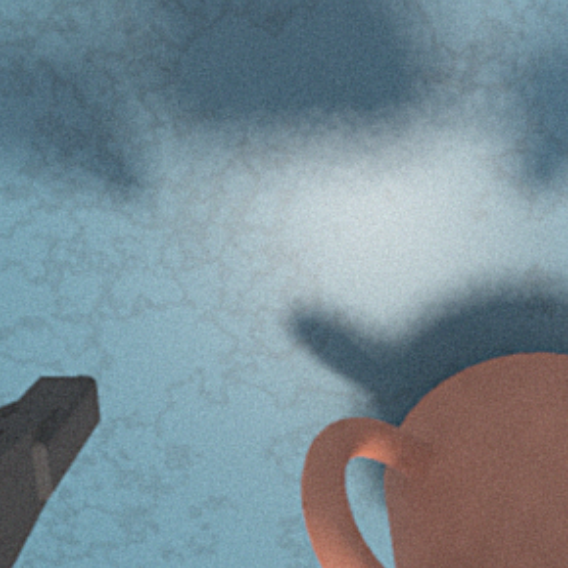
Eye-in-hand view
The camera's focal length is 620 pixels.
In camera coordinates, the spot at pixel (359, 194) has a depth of 17 centimetres.
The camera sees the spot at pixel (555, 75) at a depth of 15 centimetres.
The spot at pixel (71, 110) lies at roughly 16 centimetres from the camera.
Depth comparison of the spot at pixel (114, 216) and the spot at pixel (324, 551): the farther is the spot at pixel (114, 216).
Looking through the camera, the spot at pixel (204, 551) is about 22 centimetres away.
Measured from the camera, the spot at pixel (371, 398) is 19 centimetres away.
